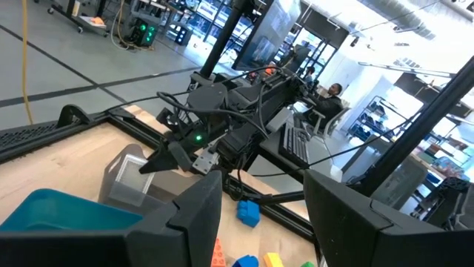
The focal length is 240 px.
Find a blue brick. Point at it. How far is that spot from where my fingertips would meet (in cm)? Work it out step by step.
Where the fingertips would meet: pixel (261, 177), depth ~ 11.0 cm
Blue brick: pixel (249, 208), depth ~ 65.1 cm
Ahead = object depth - fingertip depth = 65.1 - 11.0 = 54.1 cm
Right of the fingertips ~ 1.8 cm
Down from the fingertips ~ 17.8 cm
Straight-line distance = sqrt(ahead**2 + right**2 + down**2) = sqrt(54.1**2 + 1.8**2 + 17.8**2) = 57.0 cm
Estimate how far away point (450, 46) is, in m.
3.554
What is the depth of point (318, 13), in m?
4.748
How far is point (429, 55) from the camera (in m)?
3.972
